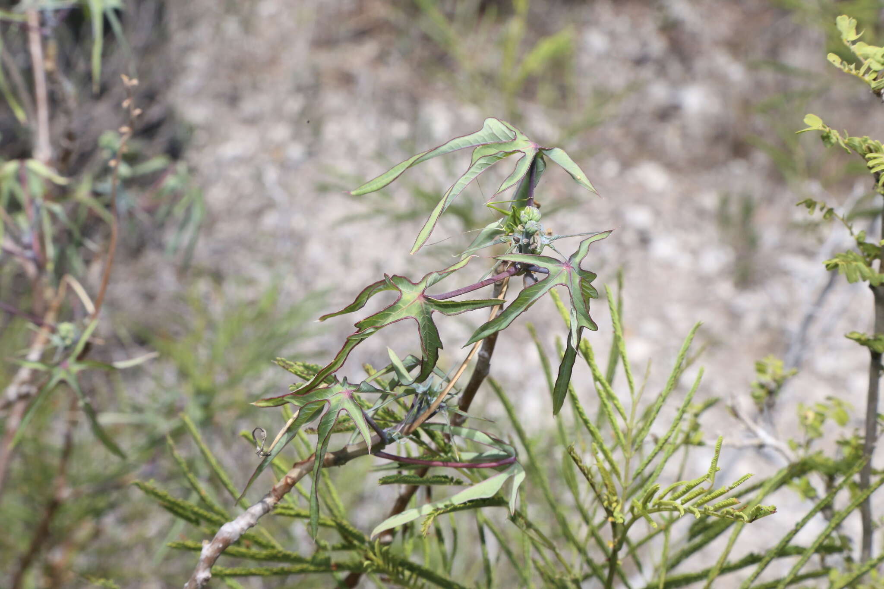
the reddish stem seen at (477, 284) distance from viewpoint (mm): 292
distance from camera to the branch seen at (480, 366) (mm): 326
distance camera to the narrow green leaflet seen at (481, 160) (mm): 302
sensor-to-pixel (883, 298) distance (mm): 366
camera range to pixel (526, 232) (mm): 308
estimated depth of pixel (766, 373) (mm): 471
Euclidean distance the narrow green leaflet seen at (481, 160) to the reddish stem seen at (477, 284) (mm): 48
